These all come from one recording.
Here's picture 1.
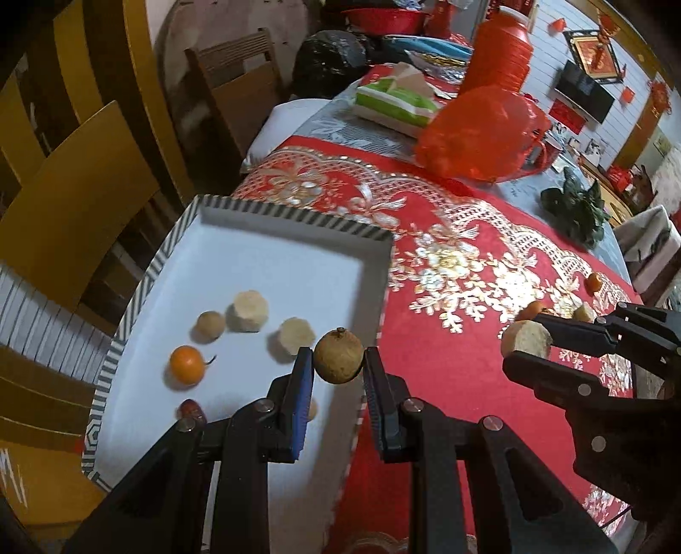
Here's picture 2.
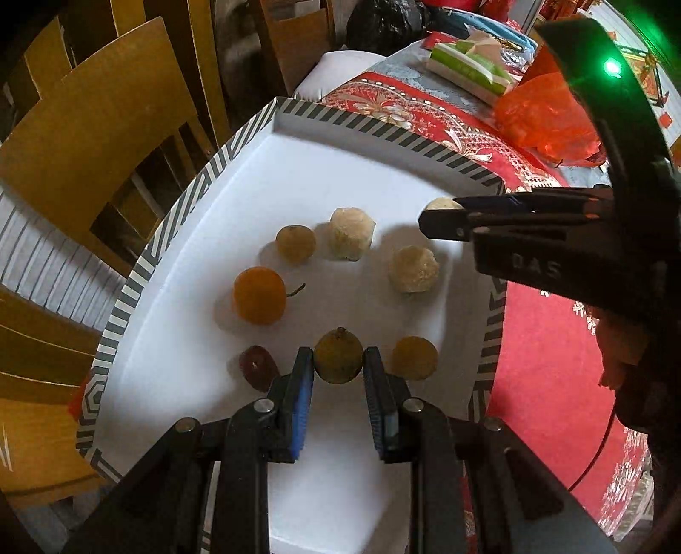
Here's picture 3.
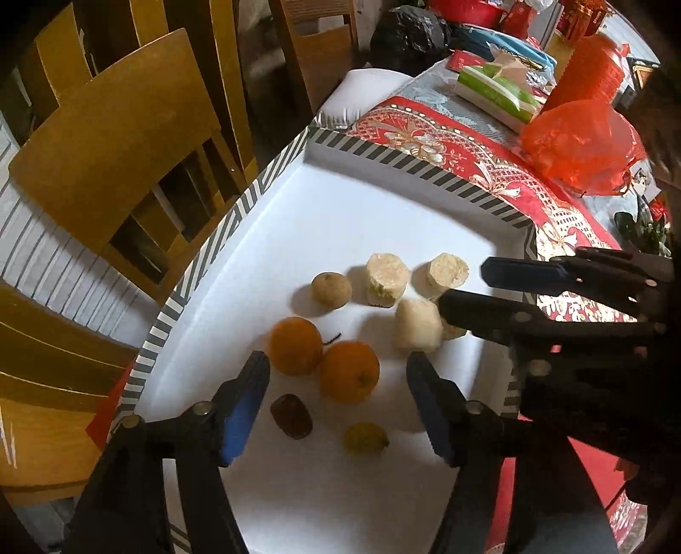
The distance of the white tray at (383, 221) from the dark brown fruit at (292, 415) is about 6.3 inches.
